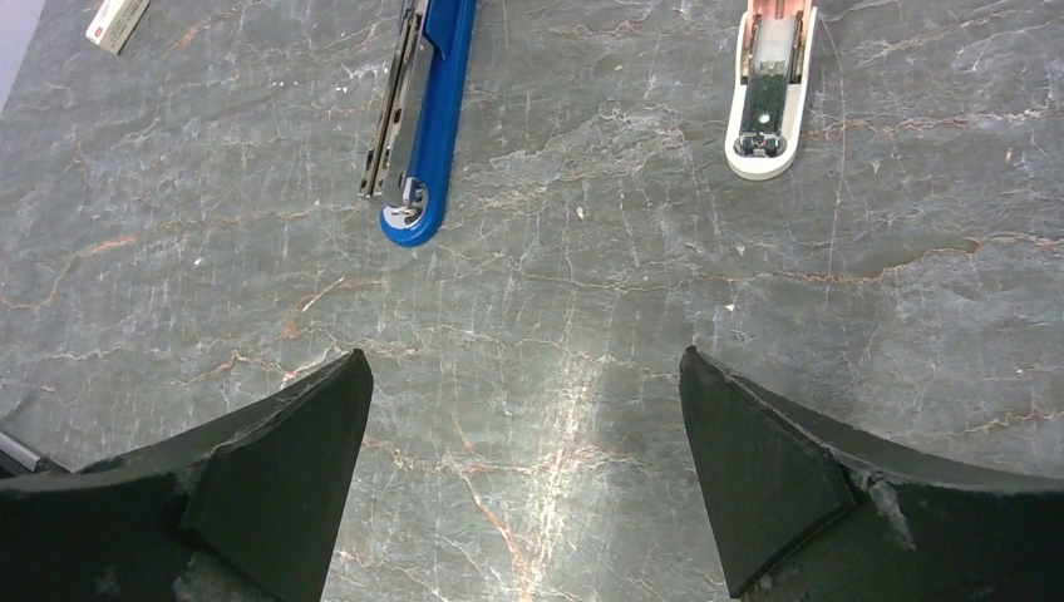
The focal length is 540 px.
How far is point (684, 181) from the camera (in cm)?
23.5
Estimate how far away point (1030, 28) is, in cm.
19.5
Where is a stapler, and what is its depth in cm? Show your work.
Location: (777, 24)
Endpoints: (735, 84), (805, 93)
Apparent size = √((805 - 735)² + (93 - 84)²) = 71 px
True size ≈ 2.7 cm
Depth = focal length · true size / apparent size = 540 · 2.7 / 71 = 20.5 cm
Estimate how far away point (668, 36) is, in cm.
25.3
